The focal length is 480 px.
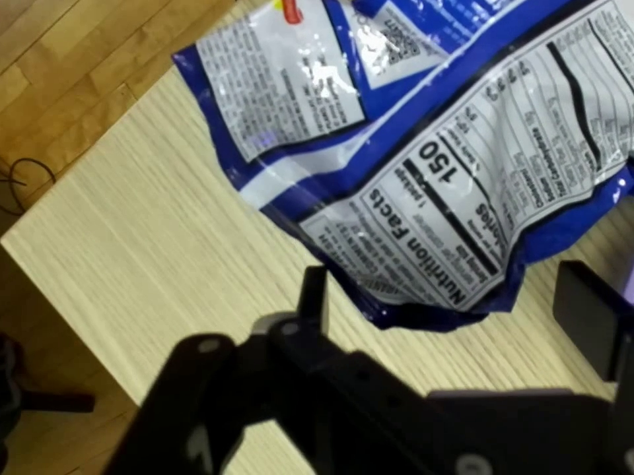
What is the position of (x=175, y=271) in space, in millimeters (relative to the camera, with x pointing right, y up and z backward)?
(-64, -15, -226)

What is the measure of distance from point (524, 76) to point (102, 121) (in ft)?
3.495

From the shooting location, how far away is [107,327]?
0.241m

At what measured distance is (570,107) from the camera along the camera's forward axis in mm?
127

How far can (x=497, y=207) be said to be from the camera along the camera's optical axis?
0.133 metres

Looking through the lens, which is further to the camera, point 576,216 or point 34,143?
point 34,143

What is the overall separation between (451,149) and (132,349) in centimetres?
18.6

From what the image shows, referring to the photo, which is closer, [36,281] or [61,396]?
[36,281]

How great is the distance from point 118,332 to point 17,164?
1.055 metres

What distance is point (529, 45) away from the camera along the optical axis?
0.123m

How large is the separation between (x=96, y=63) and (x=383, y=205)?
1.060 m

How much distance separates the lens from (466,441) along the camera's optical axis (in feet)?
0.238

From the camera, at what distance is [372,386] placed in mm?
88

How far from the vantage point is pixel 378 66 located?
0.417 ft

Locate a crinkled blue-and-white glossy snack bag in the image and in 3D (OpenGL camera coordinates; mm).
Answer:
[448,165], at (35, 19, -127)

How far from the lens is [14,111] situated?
108.4 centimetres

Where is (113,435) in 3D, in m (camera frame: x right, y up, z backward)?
(-0.486, -0.478, -1.208)
